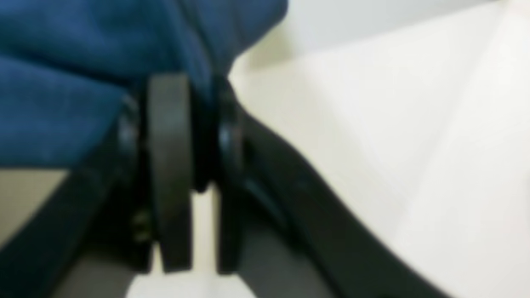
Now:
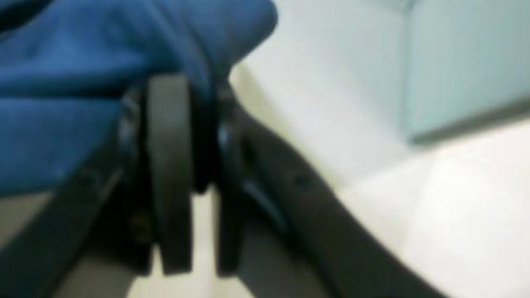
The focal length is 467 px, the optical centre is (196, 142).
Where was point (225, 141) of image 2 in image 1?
on the gripper
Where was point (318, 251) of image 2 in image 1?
on the gripper
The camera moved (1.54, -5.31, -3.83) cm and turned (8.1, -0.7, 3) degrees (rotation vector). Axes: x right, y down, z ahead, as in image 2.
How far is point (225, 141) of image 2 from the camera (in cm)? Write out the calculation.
In image 1: it moves with the camera, so can't triangulate
Depth by eye ~ 9.5 cm
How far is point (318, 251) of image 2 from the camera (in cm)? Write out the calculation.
In image 1: it moves with the camera, so can't triangulate
Depth by eye ~ 6.5 cm
